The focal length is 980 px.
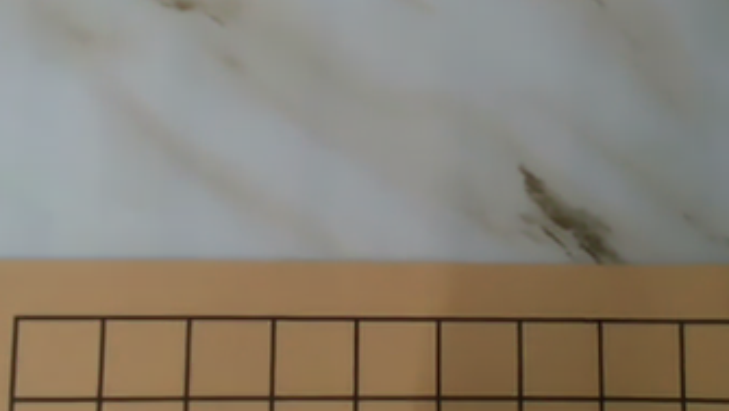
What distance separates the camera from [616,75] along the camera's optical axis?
11.57 inches

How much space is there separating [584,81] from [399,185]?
0.064 metres

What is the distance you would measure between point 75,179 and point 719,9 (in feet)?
0.647

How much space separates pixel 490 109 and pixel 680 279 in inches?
2.94

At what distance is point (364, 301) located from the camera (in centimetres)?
28.0

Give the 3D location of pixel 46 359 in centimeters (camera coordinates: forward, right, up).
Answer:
(27.5, -8.8, -4.3)

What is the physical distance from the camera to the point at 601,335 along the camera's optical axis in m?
0.279

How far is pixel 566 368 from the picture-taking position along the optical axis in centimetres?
27.7

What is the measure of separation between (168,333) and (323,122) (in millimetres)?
75

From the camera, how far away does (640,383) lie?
27.7 cm

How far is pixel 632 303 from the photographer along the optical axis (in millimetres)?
281

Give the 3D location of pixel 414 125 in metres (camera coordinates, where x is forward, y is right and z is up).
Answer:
(0.290, 0.015, 0.024)

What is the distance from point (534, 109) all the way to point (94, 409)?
15.2 centimetres

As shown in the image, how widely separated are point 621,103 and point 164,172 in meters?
0.136

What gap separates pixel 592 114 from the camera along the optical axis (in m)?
0.292

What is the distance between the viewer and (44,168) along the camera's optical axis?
0.285 metres

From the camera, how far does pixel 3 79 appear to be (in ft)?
0.948

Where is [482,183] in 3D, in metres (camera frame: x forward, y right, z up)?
(0.287, 0.034, 0.006)
